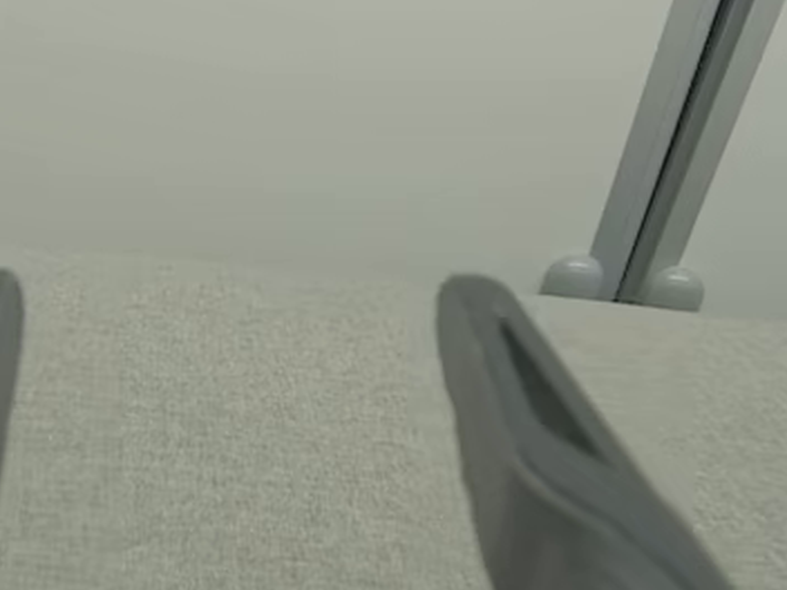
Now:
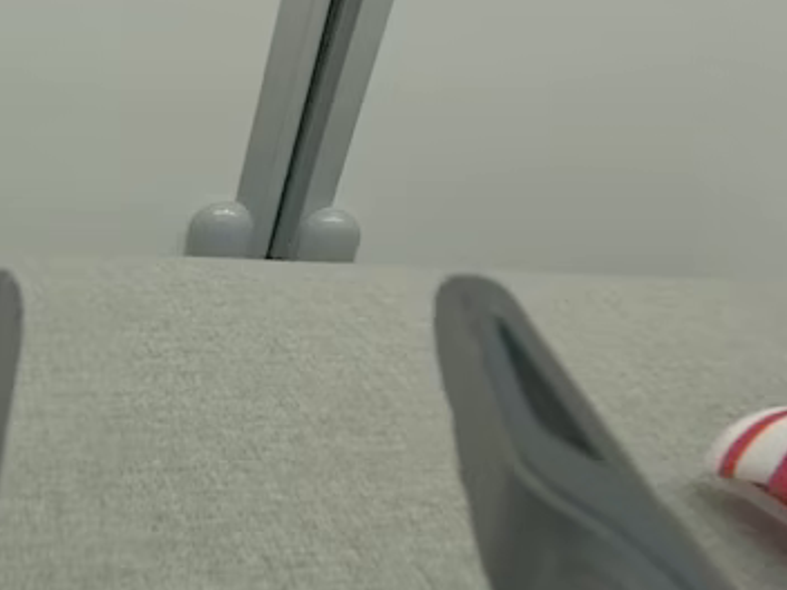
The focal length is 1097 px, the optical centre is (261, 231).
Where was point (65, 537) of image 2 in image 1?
hidden
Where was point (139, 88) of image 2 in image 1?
[516, 150]
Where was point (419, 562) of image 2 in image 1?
out of view
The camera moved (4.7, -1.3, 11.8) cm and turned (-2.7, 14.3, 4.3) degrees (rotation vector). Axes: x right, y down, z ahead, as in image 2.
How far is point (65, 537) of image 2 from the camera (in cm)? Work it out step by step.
In image 1: hidden, so can't triangulate
Depth ≈ 22.6 cm
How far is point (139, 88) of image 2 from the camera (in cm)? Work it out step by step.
In image 1: (516, 150)
Lens distortion: small
Without the rotation = (516, 150) rotated by (2.7, -14.3, -4.3) degrees = (230, 92)
Shift in x = 230 - 139 = 91 px
Pixels from centre = 230 - 261 = -31 px
Depth = (focal length * move right - pixels from centre * move ahead) / shift = (1097 * 4.7 - (-31) * 11.8) / 91 = (5155.9 - (-365.8)) / 91 = 5521.7 / 91 = 60.7 cm
